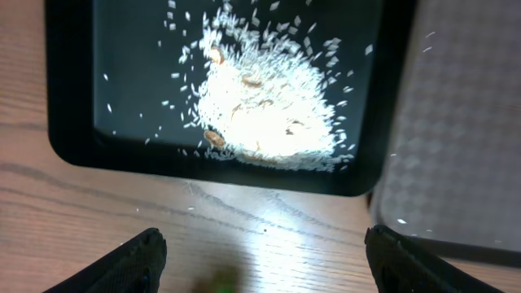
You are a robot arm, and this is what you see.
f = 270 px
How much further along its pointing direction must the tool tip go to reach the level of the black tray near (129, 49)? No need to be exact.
about 178 millimetres
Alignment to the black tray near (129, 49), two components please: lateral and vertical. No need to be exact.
118 millimetres to the left and 47 millimetres up
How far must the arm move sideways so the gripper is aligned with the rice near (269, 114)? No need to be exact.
6 millimetres to the right
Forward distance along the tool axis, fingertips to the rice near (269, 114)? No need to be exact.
about 154 millimetres
